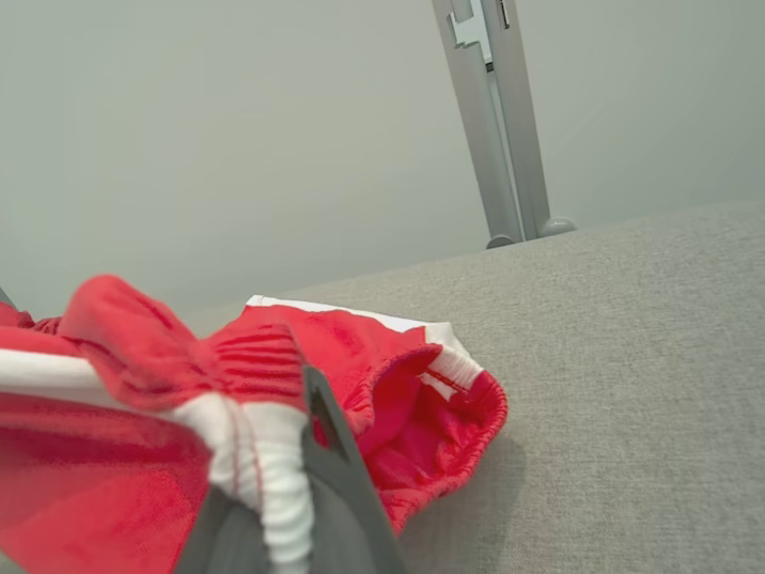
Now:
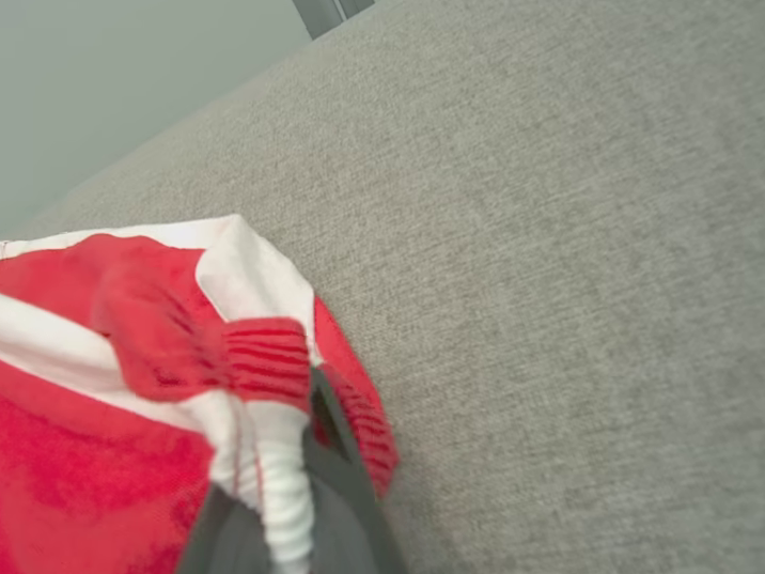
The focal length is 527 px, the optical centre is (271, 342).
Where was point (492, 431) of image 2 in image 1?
out of view
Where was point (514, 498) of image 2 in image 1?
out of view
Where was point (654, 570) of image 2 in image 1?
out of view
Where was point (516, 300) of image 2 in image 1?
[640, 517]
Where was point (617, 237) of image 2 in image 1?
[715, 498]
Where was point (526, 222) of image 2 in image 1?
[656, 467]
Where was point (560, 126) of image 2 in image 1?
[693, 407]
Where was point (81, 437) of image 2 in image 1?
hidden
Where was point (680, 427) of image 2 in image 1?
out of view
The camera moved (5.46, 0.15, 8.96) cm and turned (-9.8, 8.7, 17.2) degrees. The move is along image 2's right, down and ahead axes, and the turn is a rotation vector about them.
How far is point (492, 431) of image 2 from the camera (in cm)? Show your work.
In image 1: out of view, so can't triangulate
Estimated depth ≈ 10.9 cm
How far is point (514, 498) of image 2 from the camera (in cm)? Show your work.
In image 1: out of view, so can't triangulate
Estimated depth ≈ 10.0 cm
